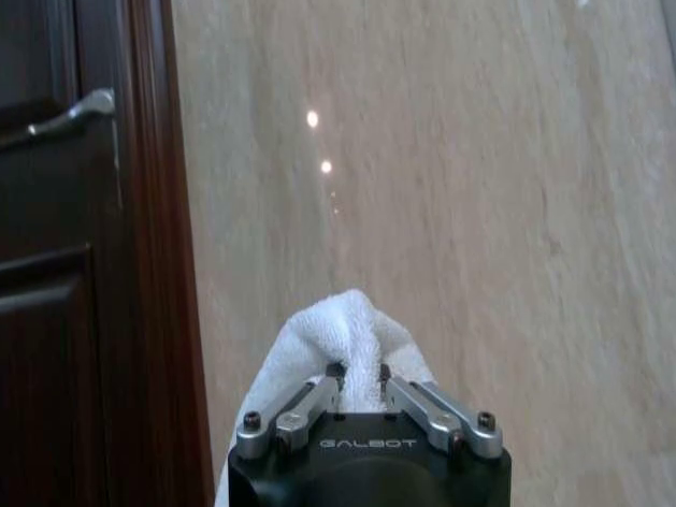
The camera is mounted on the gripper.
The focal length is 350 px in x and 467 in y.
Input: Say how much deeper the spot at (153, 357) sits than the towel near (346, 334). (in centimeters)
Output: About 14.7 centimeters.
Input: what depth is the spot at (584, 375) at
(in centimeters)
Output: About 34.1 centimeters.
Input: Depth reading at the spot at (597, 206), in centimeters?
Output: About 35.5 centimeters.
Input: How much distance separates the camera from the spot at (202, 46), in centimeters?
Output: About 39.5 centimeters.
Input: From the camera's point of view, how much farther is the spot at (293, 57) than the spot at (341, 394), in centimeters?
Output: About 20.8 centimeters.
